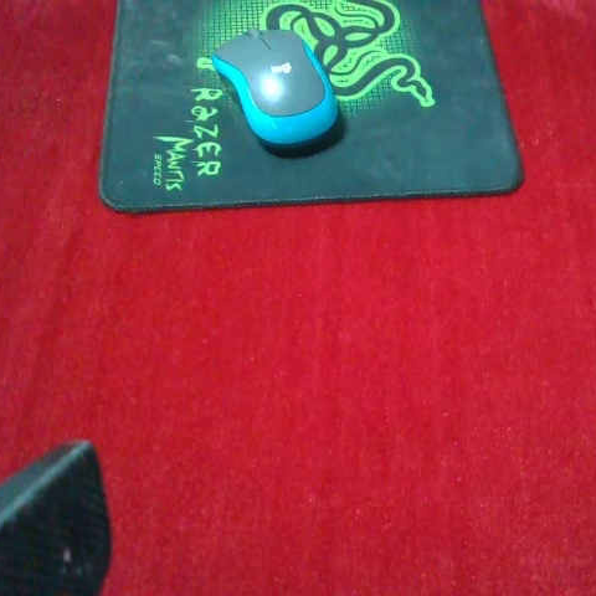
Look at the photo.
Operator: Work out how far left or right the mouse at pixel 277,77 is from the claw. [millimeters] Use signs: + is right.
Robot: -64
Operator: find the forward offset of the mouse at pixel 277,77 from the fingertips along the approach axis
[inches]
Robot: 13.6
